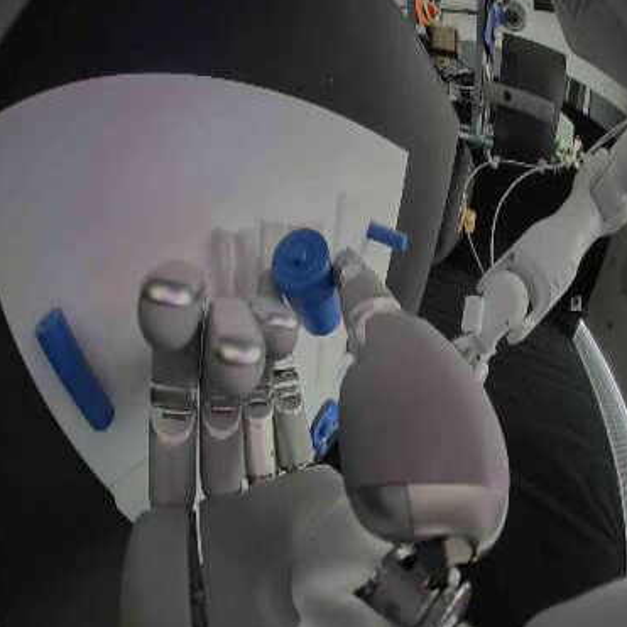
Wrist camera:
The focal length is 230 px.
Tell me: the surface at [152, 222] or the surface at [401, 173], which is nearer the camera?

surface at [152, 222]

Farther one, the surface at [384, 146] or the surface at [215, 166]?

surface at [384, 146]

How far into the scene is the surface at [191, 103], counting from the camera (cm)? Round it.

8

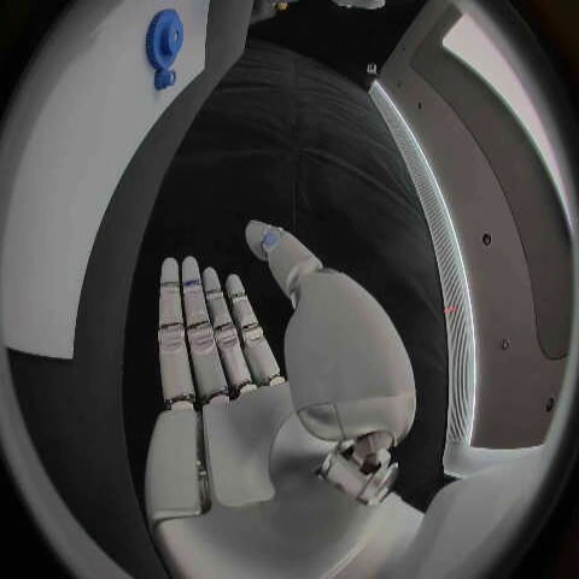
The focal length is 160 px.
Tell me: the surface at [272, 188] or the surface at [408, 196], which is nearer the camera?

surface at [272, 188]

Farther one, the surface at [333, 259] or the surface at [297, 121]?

surface at [297, 121]

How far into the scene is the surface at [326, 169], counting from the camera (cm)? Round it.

78

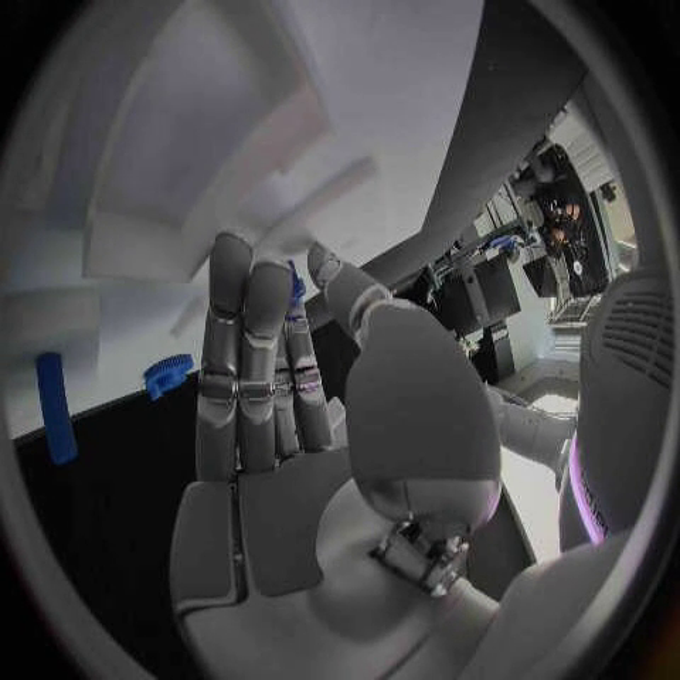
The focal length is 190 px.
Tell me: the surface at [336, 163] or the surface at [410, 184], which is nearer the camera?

surface at [336, 163]

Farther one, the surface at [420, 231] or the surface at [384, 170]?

surface at [420, 231]

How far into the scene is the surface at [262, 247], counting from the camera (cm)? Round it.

10

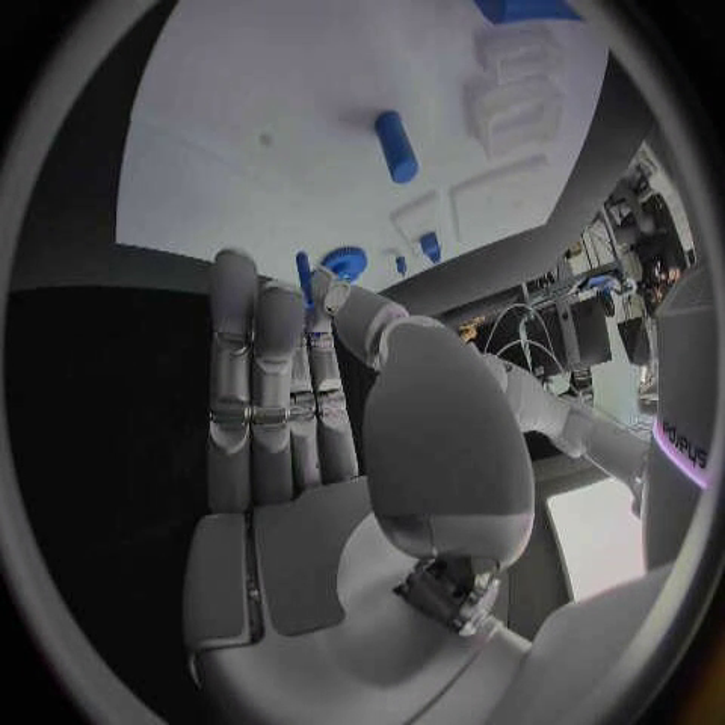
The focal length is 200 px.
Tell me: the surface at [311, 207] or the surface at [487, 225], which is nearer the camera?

surface at [311, 207]

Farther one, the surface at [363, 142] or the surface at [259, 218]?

surface at [259, 218]

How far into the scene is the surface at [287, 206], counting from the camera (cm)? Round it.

15

